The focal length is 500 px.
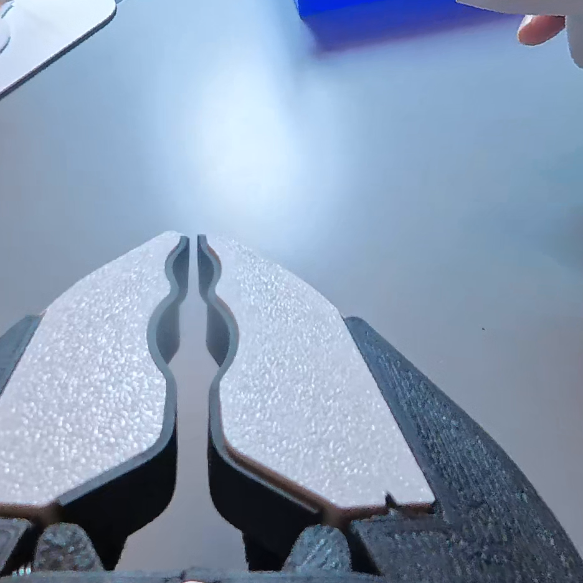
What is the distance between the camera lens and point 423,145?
277 millimetres

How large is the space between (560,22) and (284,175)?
0.128m

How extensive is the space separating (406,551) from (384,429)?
1.8 centimetres

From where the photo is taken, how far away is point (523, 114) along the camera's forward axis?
0.286 m

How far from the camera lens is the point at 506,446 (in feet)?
0.629

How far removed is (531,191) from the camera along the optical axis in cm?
25.7

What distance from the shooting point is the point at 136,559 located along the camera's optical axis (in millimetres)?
168

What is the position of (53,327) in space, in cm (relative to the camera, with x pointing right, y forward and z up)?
(-4.4, 8.6, -0.7)

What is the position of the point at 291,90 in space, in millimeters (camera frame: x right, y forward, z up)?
(-3, 308, 124)

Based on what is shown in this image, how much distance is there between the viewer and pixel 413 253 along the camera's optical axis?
238 mm

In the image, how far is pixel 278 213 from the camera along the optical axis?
0.832ft

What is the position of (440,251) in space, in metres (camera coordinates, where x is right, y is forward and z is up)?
(0.062, 0.239, 0.018)

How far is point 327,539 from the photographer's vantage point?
63 millimetres

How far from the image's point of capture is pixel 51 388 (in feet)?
0.245
